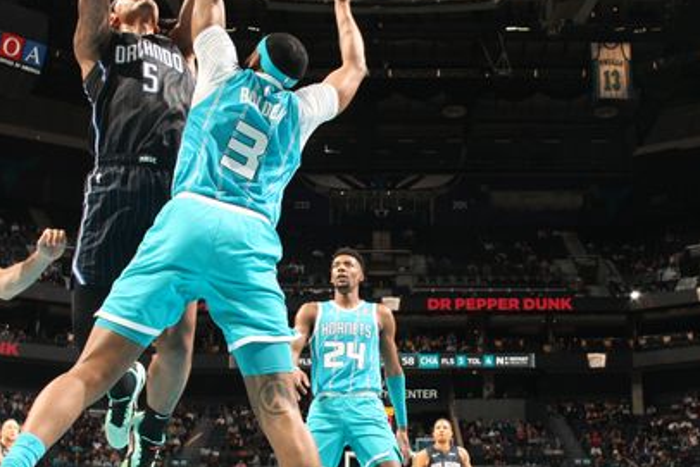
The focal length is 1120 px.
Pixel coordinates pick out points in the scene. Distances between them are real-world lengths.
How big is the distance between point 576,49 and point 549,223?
11651 mm

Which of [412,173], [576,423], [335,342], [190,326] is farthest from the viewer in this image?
[576,423]

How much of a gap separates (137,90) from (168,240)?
4.71 feet

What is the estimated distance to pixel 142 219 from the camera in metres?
5.40

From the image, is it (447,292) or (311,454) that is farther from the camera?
(447,292)

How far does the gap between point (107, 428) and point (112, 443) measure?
0.19m

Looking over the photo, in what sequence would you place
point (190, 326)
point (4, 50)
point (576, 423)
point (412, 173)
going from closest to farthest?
point (190, 326) < point (4, 50) < point (412, 173) < point (576, 423)

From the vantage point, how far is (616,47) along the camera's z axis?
27493mm

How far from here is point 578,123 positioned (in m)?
32.0

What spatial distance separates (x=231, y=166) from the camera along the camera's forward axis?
448 centimetres

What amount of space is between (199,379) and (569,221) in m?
14.7

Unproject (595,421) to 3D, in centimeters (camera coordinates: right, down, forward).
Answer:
(835, 638, 3794)

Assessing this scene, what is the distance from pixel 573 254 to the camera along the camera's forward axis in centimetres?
4101

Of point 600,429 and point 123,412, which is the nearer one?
point 123,412

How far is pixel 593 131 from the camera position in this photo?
31910mm

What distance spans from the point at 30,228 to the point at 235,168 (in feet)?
116

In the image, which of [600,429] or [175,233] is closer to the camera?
[175,233]

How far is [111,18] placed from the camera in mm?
5830

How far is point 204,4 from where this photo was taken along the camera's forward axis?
4.90m

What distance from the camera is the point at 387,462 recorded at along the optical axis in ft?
24.8

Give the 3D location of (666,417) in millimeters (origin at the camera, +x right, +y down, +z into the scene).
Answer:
(10626, 6195, 37370)

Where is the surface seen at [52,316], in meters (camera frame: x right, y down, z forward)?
(-10.22, 2.83, 39.40)

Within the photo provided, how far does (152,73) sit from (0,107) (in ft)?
104
